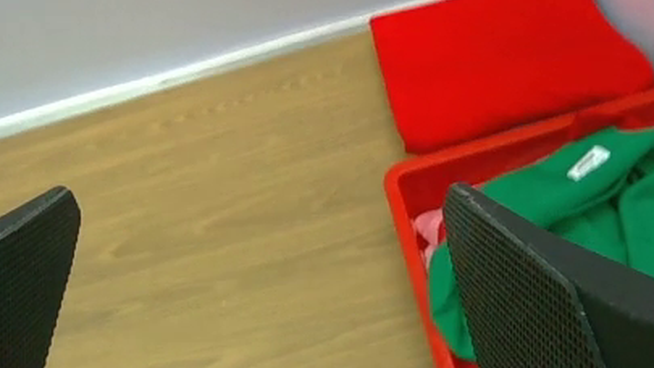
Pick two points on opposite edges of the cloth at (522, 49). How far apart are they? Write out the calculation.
Physical size: about 24.5 cm
Opposite edges: (387, 89), (609, 24)
Apparent size = sqrt((609 - 387)^2 + (89 - 24)^2) = 231 px
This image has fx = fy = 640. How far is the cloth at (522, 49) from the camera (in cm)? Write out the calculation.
Depth = focal length * physical size / apparent size = 640 * 24.5 / 231 = 67.9 cm
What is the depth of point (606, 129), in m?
0.520
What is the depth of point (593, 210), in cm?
46.9
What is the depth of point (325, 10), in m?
0.825
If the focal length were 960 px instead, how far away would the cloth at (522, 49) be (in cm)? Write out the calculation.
Depth = focal length * physical size / apparent size = 960 * 24.5 / 231 = 101.8 cm
